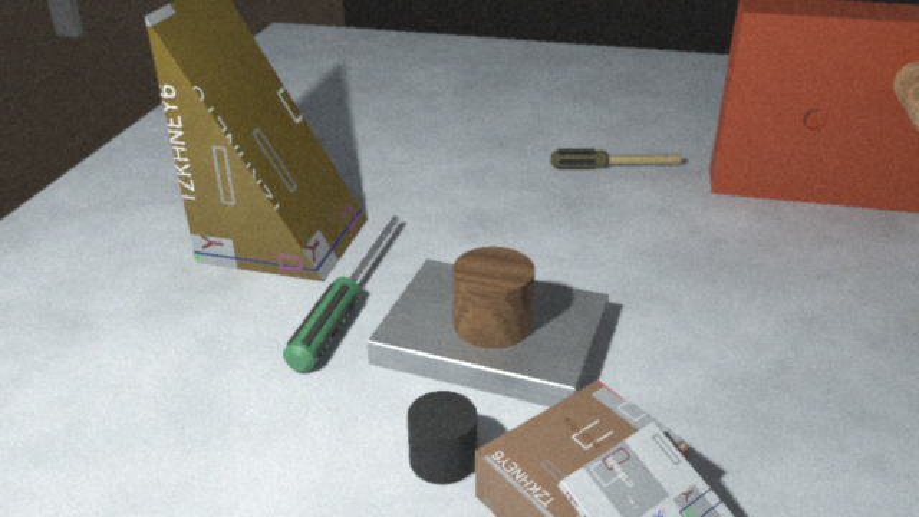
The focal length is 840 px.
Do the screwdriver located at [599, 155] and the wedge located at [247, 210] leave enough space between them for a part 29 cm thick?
No

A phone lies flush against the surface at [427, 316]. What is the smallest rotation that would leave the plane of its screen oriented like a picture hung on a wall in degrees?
90

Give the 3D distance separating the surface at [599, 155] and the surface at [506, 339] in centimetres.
23

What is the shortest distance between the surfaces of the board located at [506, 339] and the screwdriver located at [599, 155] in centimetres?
16

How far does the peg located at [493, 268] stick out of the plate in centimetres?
3

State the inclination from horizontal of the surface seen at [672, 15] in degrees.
90

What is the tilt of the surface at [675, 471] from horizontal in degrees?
21

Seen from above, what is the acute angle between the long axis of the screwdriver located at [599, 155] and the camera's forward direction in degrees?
90

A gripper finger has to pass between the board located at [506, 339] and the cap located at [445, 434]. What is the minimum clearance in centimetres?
3

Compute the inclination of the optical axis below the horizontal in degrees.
33

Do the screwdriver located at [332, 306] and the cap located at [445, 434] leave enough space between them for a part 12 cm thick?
No

